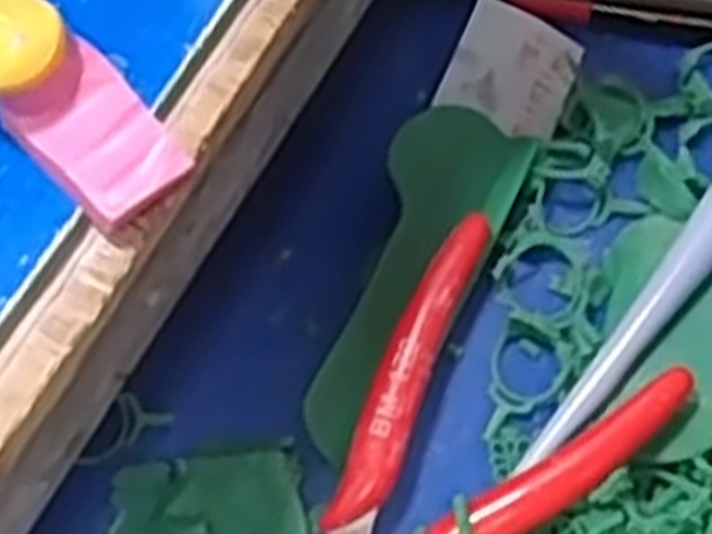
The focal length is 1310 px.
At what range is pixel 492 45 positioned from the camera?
386 mm

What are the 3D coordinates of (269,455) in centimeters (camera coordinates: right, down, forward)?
(-2.3, 4.9, 34.4)

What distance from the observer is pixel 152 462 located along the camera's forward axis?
1.146 feet

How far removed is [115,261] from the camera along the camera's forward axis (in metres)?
0.243

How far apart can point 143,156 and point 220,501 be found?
130mm

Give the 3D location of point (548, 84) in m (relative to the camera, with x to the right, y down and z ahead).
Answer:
(0.058, -0.055, 0.391)

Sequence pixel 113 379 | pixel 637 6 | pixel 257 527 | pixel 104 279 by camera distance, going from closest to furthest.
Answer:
pixel 104 279
pixel 113 379
pixel 257 527
pixel 637 6

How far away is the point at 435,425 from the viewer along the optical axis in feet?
1.183

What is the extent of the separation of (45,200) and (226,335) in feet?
0.416

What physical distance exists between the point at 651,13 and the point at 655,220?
0.217ft

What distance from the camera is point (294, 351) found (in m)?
0.364

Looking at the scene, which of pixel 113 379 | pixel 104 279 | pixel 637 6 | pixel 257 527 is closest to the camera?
pixel 104 279

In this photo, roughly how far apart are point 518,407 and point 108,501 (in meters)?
0.113

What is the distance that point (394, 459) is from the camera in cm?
33.9

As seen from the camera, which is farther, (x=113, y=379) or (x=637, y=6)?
(x=637, y=6)

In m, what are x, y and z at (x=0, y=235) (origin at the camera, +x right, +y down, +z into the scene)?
(-0.064, -0.006, 0.241)

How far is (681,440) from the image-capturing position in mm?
345

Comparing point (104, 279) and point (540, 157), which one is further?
point (540, 157)

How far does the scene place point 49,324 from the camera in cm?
23.8

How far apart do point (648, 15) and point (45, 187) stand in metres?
0.216

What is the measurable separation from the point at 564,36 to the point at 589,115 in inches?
1.13

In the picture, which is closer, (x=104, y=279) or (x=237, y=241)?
(x=104, y=279)

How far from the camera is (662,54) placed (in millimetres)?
398
